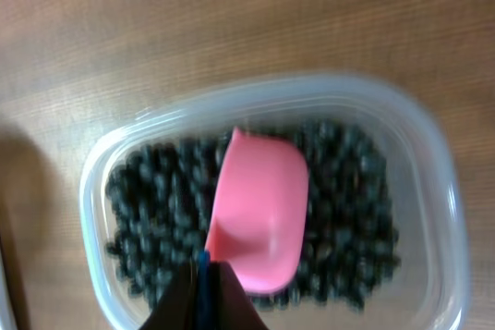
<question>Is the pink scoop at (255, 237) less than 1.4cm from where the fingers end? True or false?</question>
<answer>false</answer>
